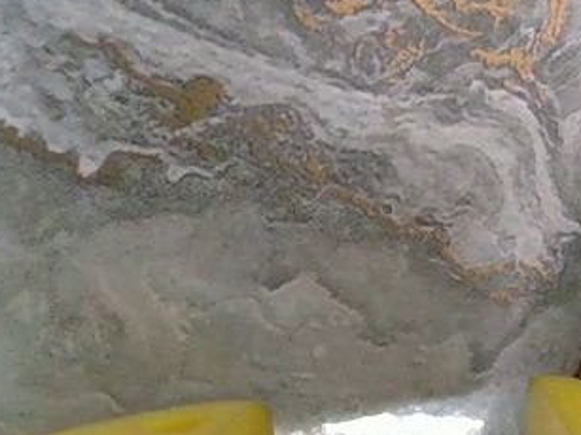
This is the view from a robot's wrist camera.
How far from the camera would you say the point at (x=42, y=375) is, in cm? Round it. 9
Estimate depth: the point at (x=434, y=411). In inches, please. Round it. 4
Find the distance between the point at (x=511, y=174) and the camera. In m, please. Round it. 0.09
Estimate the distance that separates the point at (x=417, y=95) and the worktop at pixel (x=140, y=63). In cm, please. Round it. 3
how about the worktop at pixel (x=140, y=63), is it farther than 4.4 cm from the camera Yes
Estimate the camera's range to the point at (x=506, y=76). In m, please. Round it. 0.09
